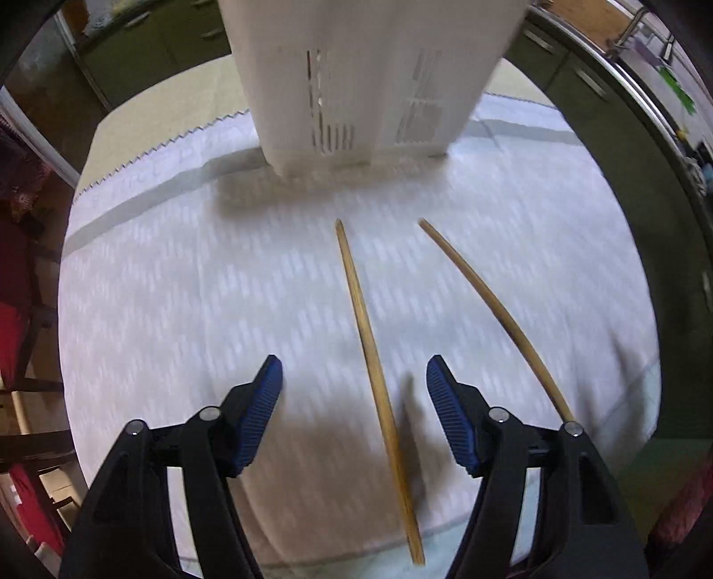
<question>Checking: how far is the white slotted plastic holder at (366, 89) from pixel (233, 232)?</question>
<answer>Around 11.6 cm, point to point.</answer>
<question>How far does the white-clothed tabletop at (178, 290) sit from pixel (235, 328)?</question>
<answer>Best guess: 5.0 cm.</answer>
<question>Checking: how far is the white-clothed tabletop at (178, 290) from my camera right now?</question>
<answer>The camera is 15.0 cm from the white-clothed tabletop at (178, 290).</answer>
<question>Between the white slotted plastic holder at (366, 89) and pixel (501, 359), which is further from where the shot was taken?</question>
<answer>I think pixel (501, 359).</answer>
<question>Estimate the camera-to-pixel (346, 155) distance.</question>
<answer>Roughly 16.3 cm.</answer>
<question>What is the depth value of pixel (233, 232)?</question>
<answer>I'd estimate 16.0 cm.</answer>
